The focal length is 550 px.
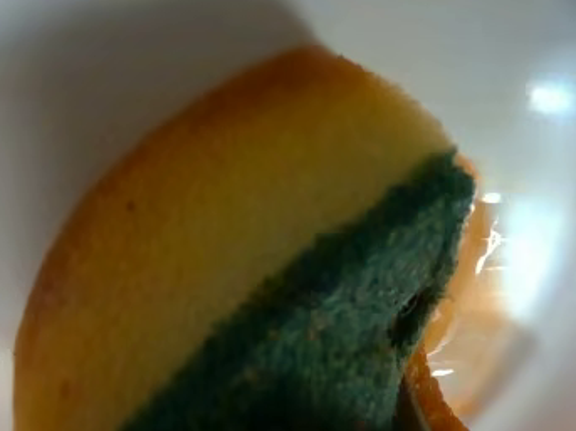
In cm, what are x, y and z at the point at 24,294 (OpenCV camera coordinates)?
(-3.6, 1.1, 8.1)

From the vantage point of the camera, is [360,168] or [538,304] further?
[538,304]

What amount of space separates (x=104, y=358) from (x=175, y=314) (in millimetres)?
11

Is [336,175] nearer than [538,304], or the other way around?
[336,175]

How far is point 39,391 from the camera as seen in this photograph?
3.04 inches

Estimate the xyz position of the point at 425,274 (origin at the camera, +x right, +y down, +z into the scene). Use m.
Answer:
(0.018, 0.008, 0.071)

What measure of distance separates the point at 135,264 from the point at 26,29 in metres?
0.030

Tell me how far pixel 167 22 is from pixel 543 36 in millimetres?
57

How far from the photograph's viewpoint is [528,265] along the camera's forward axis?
0.105 metres

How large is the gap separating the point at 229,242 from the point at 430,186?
2.6 centimetres

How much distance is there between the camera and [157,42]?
7.0 cm

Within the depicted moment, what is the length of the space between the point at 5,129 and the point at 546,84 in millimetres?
79

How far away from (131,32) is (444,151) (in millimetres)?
42

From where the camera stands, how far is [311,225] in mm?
68

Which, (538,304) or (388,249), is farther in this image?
(538,304)

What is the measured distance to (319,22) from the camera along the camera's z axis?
0.074 m

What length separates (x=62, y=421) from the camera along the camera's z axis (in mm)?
74

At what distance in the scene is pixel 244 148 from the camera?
0.073 meters

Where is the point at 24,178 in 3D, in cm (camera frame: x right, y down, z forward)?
(-3.3, -0.5, 7.4)

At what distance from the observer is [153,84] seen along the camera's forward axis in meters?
0.073

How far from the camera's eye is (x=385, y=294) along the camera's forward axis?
0.227ft
